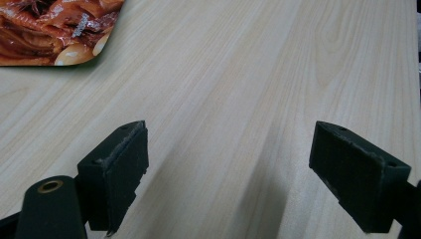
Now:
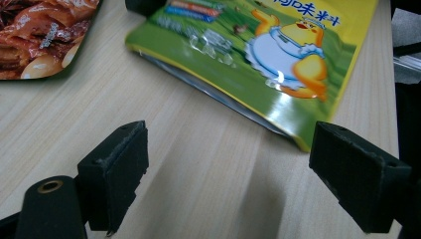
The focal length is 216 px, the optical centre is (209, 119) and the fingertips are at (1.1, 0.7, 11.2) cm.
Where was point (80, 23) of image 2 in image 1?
[109, 14]
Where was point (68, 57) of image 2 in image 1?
[98, 46]
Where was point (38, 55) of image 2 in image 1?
[70, 43]
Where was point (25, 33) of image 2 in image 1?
[58, 22]
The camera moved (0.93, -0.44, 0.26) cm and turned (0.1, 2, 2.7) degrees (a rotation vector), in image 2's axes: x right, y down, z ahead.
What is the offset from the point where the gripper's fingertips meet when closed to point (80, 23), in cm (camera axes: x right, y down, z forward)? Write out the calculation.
Match in image 1: (109, 14)
Lens distortion: small
With the camera's turn undone = (109, 14) rotated by (-0.1, -2, -2.7) degrees = (95, 18)
Disparity in x = 95 − 80 = 15 px
Pixels from centre = 95 − 209 = -114 px
Depth = (focal length × move right − pixels from centre × move ahead) ÷ disparity = (216 × 0.93 − (-114) × 0.26) ÷ 15 = (200.88 − (-29.64)) ÷ 15 = 230.52 ÷ 15 = 15.4 cm
Right of the camera = (x − centre x) × depth ÷ focal length = (80 − 209) × 15.4 ÷ 216 = -9.2 cm
Down from the camera = (y − centre y) × depth ÷ focal length = (23 − 119) × 15.4 ÷ 216 = -6.8 cm
From the fingertips = (right, down, depth) − fingertips = (-9.2, -6.8, 15.4) − (1.1, 0.7, 11.2) = (-10.3, -7.5, 4.2) cm
If I closed now, would that point be between the fingertips? no
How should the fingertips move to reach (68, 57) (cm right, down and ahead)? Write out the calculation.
Match in image 1: (98, 46)
Lens distortion: small
With the camera's turn undone = (98, 46) rotated by (-0.1, -2, -2.7) degrees = (85, 51)
Disparity in x = 85 − 68 = 17 px
Pixels from centre = 85 − 209 = -124 px
Depth = (focal length × move right − pixels from centre × move ahead) ÷ disparity = (216 × 0.93 − (-124) × 0.26) ÷ 17 = (200.88 − (-32.24)) ÷ 17 = 233.12 ÷ 17 = 13.7 cm
Right of the camera ≈ -9.1 cm
Down from the camera ≈ -4.0 cm
From the fingertips = (right, down, depth) − fingertips = (-9.1, -4.0, 13.7) − (1.1, 0.7, 11.2) = (-10.2, -4.7, 2.5) cm
If I closed now, would that point be between the fingertips? no
